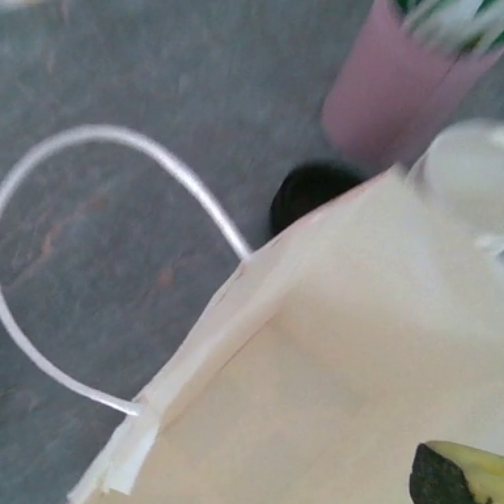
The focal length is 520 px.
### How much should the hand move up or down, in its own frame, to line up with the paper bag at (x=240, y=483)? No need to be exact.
The up/down offset of the paper bag at (x=240, y=483) from the tool axis, in the gripper's frame, is 26 cm down.

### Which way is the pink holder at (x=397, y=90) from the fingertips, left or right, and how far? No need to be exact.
17 cm to the right to line up with the pink holder at (x=397, y=90).

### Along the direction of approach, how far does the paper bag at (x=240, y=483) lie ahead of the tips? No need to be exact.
Roughly 24 cm.

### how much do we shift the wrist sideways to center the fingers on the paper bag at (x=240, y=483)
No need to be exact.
5 cm to the right, more or less.

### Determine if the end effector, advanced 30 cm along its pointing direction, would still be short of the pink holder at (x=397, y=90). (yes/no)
Yes.

